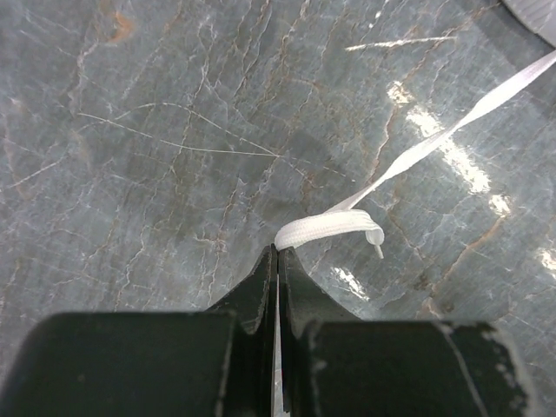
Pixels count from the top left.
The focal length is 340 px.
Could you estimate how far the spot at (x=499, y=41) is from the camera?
20 cm.
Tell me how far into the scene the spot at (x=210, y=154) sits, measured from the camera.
22 cm.
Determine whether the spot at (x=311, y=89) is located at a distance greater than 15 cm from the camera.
Yep.
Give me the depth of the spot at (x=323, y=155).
22 cm.
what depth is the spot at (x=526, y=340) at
24 cm.
